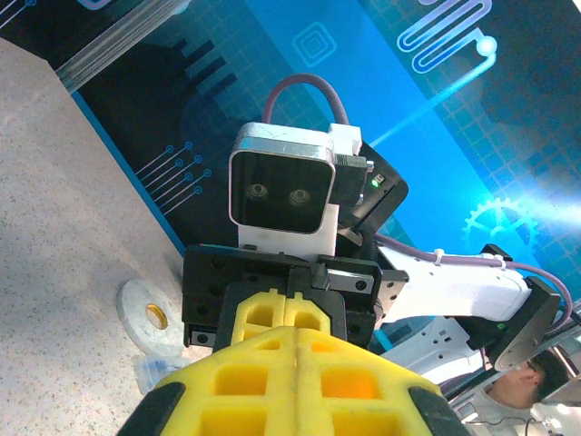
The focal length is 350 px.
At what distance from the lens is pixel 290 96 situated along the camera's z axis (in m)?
0.76

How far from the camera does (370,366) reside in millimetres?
70

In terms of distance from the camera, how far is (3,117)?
483 millimetres

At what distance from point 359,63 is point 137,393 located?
2.304 ft

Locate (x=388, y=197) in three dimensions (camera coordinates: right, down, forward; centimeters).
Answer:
(7.1, -1.4, 25.4)

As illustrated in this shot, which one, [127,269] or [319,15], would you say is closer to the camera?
[127,269]

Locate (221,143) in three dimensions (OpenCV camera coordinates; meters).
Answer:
(-0.150, -0.161, 0.773)

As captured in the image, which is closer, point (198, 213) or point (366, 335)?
point (366, 335)

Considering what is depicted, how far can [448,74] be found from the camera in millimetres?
726

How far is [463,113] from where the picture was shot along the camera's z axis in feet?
2.39

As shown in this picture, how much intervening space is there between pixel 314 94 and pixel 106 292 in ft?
1.80

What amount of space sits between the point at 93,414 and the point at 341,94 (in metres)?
0.68

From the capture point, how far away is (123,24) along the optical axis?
0.74m

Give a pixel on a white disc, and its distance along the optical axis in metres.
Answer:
[148,315], 0.490 metres

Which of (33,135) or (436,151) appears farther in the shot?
(436,151)

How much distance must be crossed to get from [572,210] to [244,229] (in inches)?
31.97

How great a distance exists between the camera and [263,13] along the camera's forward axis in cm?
75.0

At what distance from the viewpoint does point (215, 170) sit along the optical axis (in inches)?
30.57
